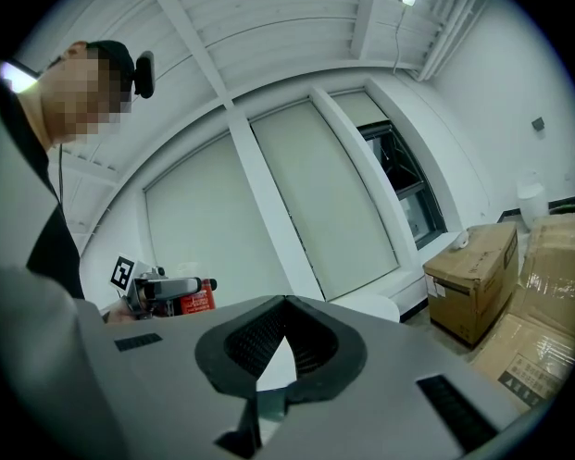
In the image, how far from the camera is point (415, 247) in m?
0.956

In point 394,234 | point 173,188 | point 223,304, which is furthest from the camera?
point 173,188

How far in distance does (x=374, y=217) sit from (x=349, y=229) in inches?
10.84

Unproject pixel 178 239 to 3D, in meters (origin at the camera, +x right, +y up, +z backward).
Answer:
(-1.240, -0.109, -1.356)

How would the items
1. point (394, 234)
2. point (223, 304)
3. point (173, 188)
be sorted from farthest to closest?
point (173, 188) > point (223, 304) > point (394, 234)

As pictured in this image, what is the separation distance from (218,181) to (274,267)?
105.8 cm

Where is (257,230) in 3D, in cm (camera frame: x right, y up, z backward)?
(-27.4, 0.0, -128.0)

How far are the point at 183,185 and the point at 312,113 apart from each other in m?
1.733

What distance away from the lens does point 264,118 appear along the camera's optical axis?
4.530 feet

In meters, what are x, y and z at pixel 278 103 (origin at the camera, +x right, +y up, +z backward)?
(-0.102, 1.468, -1.291)

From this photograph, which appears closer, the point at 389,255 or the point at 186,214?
the point at 389,255

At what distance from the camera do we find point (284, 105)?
1.334 meters

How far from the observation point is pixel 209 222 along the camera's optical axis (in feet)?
4.368

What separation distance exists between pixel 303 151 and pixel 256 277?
51.67 inches

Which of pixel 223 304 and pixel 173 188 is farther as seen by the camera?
pixel 173 188

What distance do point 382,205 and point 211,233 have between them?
1.650 metres

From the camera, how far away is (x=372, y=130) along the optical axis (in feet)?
4.263

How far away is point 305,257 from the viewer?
108.3 centimetres

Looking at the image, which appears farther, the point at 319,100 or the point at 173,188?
the point at 173,188

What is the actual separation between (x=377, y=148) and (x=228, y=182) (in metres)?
1.787

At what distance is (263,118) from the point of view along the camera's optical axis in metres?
1.382

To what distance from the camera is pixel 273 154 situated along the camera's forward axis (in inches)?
52.58

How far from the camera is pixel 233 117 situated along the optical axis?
124.2cm
